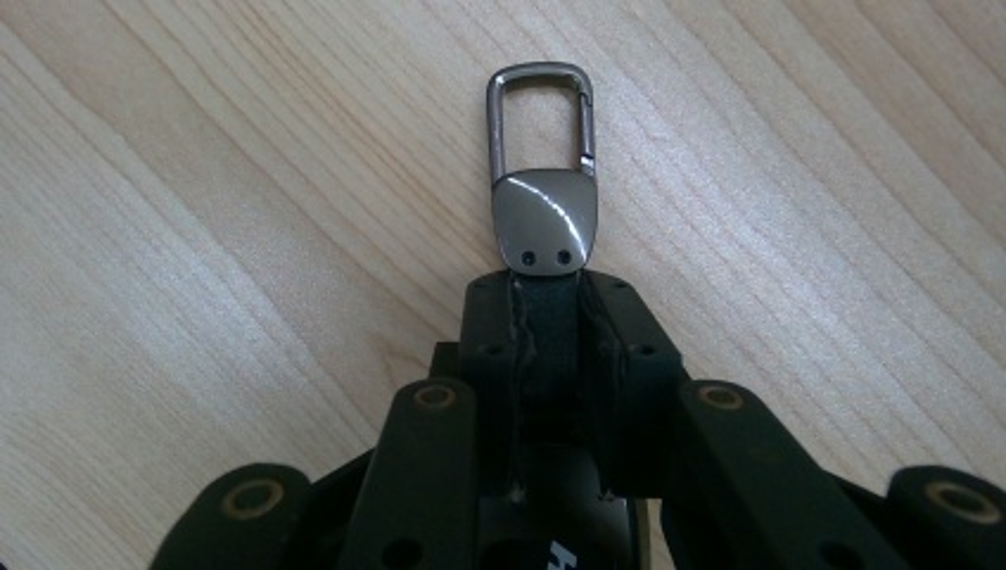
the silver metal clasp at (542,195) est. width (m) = 0.017
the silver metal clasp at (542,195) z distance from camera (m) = 0.084
